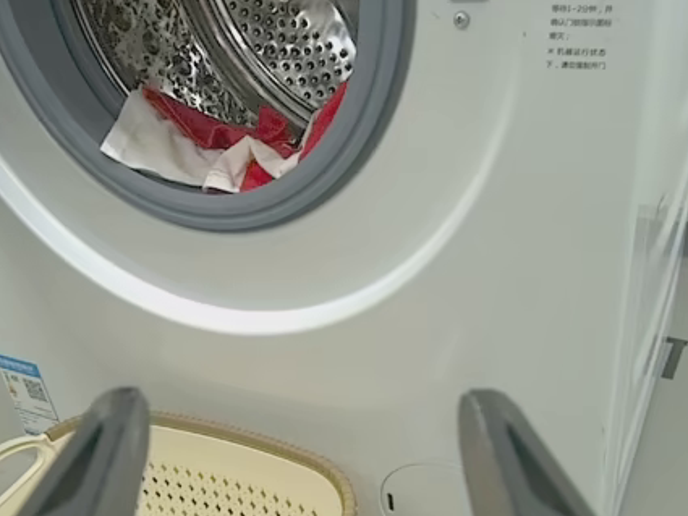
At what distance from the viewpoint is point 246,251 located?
580mm

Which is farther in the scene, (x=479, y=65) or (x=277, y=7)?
(x=277, y=7)

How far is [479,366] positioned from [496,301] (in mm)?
50

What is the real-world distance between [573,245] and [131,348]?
365 millimetres

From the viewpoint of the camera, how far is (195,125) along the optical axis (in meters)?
0.673

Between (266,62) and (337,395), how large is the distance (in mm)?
341

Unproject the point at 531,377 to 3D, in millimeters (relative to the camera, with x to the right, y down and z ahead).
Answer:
(118, 76, 513)

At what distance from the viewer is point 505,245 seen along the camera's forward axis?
0.480 m

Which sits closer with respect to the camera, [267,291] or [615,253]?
[615,253]

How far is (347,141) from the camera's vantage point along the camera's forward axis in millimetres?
508

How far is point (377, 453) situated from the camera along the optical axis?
1.953 feet

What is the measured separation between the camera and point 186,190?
0.608 metres

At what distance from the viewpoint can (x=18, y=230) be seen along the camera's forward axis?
0.654 meters

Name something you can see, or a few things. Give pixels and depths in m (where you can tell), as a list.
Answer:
- clothes (222, 130): 0.667 m
- blue label (16, 382)

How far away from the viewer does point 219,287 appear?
1.977 ft

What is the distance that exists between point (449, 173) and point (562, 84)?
0.085 m

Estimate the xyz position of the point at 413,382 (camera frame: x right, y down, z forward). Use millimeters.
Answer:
(48, 85, 550)
